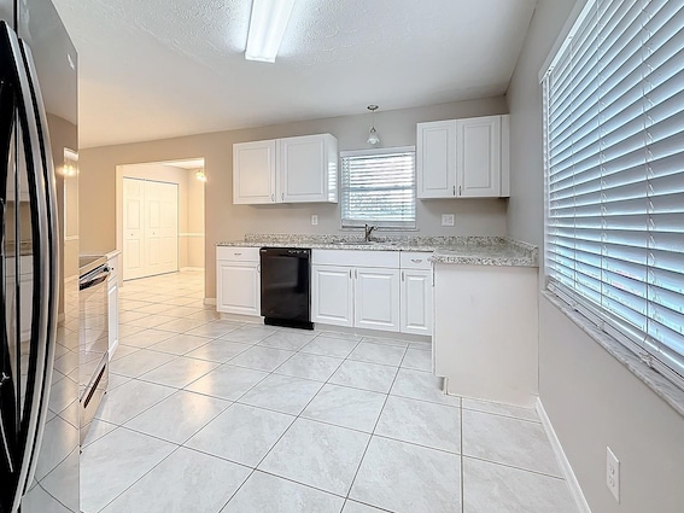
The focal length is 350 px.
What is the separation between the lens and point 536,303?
215 centimetres

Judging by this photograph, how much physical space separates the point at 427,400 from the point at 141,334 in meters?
2.80

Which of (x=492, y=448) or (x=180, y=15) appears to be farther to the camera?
(x=180, y=15)

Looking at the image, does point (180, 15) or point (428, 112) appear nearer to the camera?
point (180, 15)

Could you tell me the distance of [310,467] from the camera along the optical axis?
5.25 ft

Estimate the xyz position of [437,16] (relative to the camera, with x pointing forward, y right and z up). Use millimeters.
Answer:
(2207, 594, 1513)

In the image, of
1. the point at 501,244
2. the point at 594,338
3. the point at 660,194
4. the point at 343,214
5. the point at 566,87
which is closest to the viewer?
the point at 660,194

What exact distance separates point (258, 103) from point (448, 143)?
6.51 feet

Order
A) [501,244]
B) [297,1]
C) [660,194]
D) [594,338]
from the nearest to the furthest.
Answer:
1. [660,194]
2. [594,338]
3. [297,1]
4. [501,244]

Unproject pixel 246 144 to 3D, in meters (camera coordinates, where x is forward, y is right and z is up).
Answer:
(4.18, -1.16, 1.37)

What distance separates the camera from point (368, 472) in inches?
62.3

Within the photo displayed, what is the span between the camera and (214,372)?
2595 millimetres

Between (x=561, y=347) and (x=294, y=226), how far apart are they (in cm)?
326

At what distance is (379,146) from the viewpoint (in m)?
3.98

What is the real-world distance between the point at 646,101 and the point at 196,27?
2434 mm

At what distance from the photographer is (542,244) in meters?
2.05

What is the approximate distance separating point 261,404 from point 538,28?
9.15 feet

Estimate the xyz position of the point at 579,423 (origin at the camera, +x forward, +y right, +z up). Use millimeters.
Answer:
(1451, 933, -654)

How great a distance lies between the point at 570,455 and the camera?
1.56 metres

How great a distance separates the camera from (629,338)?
1063 millimetres

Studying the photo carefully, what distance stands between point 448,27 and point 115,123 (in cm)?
400

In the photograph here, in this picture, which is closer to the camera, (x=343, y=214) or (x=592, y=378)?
(x=592, y=378)

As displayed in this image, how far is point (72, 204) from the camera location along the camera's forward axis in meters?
0.97
